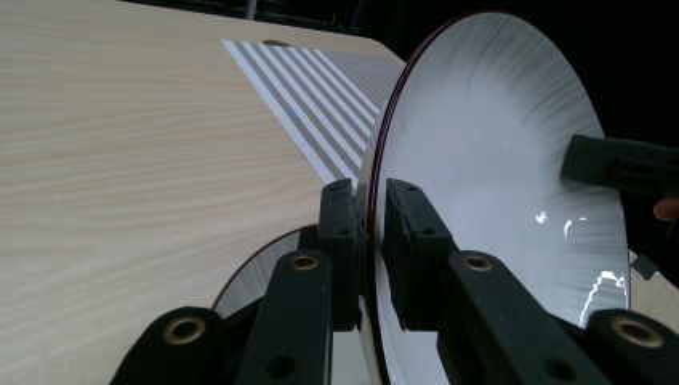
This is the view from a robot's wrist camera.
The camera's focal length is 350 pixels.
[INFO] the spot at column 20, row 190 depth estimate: 20.0 cm
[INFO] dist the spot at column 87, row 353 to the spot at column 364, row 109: 35.3 cm
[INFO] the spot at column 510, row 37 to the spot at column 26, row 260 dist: 26.1 cm
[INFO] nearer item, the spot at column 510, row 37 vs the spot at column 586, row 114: The spot at column 510, row 37
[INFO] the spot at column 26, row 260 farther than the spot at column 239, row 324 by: 10.9 cm
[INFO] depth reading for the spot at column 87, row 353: 15.5 cm
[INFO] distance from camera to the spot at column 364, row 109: 42.7 cm
